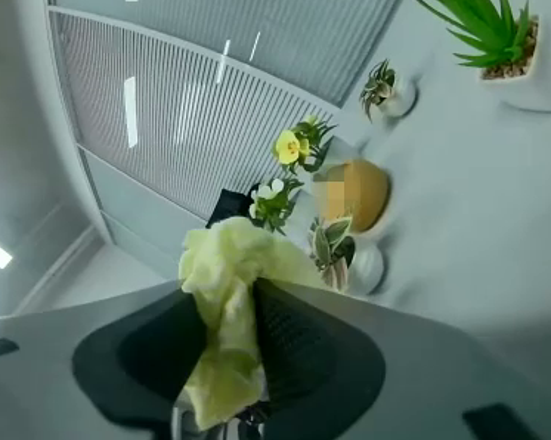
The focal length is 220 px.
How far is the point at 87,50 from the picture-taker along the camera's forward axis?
693 mm

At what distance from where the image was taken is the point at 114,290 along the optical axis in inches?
116.51

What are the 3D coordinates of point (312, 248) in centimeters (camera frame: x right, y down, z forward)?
(3.8, 3.0, 23.5)

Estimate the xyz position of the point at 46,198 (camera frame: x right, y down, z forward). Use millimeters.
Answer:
(-2857, -112, 1917)

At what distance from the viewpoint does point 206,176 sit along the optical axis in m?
1.201

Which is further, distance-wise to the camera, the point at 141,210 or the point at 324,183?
the point at 141,210

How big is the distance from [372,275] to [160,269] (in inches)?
135.51

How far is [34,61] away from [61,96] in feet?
1.401

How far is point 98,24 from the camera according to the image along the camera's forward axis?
57.3 centimetres

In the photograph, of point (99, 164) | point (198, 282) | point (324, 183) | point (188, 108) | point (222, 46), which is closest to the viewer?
point (198, 282)

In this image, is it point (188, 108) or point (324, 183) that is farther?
point (188, 108)

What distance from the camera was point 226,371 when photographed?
4.17 inches

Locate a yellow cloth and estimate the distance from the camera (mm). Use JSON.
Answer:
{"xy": [229, 297], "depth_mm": 105}

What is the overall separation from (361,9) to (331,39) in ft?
0.421

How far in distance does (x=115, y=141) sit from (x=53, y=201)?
2.040 meters

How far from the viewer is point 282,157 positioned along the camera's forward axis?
37.9 cm

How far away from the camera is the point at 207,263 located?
10.0 centimetres

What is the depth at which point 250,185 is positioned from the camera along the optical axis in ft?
3.800
